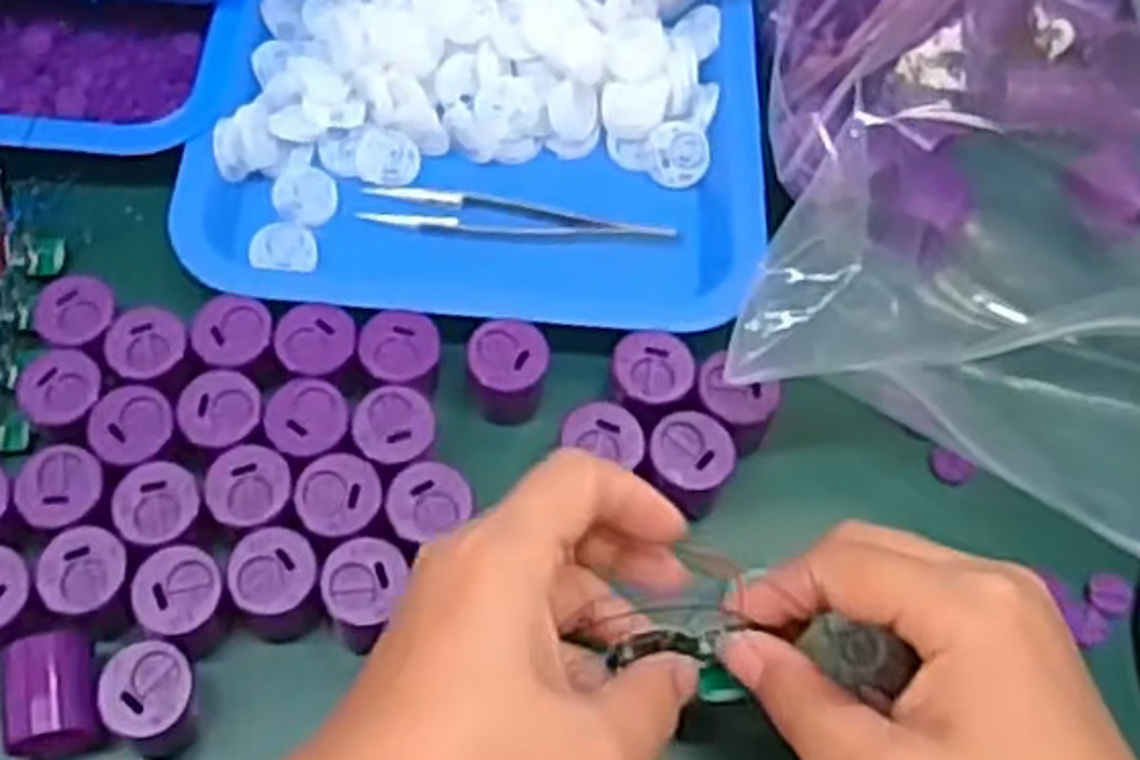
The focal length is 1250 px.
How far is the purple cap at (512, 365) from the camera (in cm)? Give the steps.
Endpoints: (507, 319), (507, 424)
True span ~ 3.8 cm
Apparent span = 424 - 319 = 105 px
Distance = focal length * true span / apparent span = 1250 * 3.8 / 105 = 45.2 cm
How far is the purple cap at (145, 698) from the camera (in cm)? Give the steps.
Endpoints: (146, 637), (146, 758)
True span ~ 3.8 cm
Apparent span = 758 - 637 = 121 px
Distance = focal length * true span / apparent span = 1250 * 3.8 / 121 = 39.3 cm
